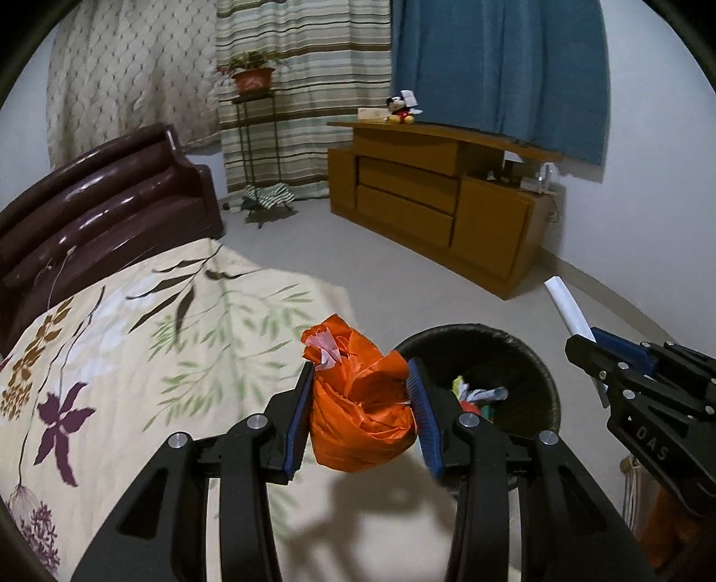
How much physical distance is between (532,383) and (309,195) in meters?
2.156

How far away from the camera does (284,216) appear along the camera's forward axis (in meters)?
1.947

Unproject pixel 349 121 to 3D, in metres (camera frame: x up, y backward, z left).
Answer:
(1.352, -1.745, 0.095)

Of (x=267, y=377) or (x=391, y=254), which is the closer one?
(x=267, y=377)

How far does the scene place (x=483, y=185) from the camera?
979mm

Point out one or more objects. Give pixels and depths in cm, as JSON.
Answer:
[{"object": "floral cover", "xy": [134, 340], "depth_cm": 21.6}, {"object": "plant stand", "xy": [253, 148], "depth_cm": 171.4}, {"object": "crumpled orange plastic bag", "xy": [358, 403], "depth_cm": 9.0}, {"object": "white paper", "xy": [566, 309], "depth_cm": 14.2}, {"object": "black round trash bin", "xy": [533, 358], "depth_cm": 31.9}]

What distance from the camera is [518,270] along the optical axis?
1.121 meters

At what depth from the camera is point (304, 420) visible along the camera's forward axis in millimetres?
85

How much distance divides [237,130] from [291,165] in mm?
561

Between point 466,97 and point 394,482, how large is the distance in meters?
1.801

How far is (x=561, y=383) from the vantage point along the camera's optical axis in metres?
0.805

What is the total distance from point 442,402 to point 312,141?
2213mm

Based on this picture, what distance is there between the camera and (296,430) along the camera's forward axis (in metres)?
0.077

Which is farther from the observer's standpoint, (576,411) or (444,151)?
(444,151)

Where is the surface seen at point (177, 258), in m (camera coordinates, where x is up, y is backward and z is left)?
(0.070, -0.373, 0.302)

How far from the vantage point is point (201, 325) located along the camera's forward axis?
0.238 m

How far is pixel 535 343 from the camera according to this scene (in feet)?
3.172

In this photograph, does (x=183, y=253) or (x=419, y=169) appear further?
(x=419, y=169)
